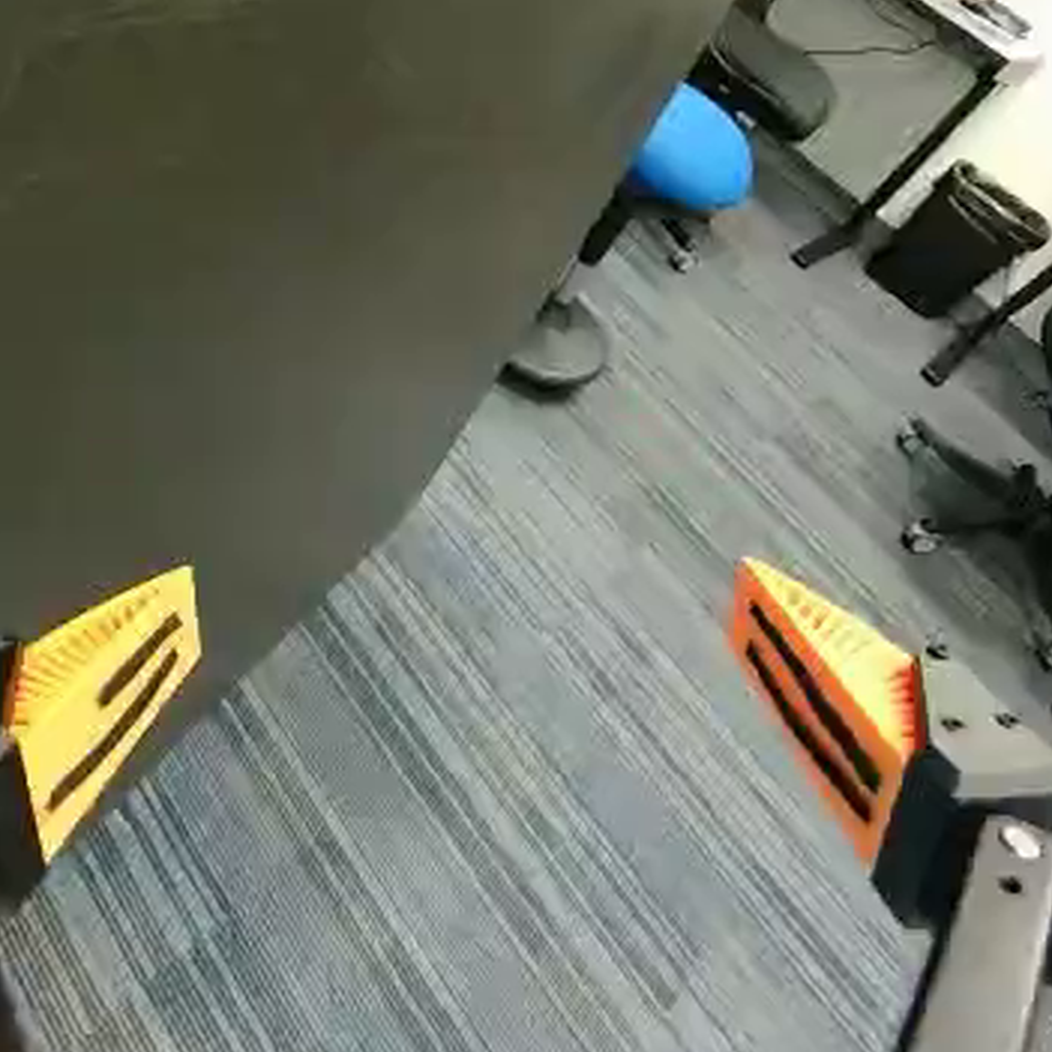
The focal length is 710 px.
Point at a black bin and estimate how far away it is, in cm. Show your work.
Location: (954, 241)
Opposite edges: (917, 210), (990, 277)
Span in the image = sqrt((990 - 917)^2 + (277 - 210)^2) = 99 px
Physical span: about 32.0 cm
Distance = focal length * physical span / span in the image = 710 * 32.0 / 99 = 229.5 cm
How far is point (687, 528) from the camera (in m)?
1.402
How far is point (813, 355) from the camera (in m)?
2.022
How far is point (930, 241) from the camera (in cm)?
238.9
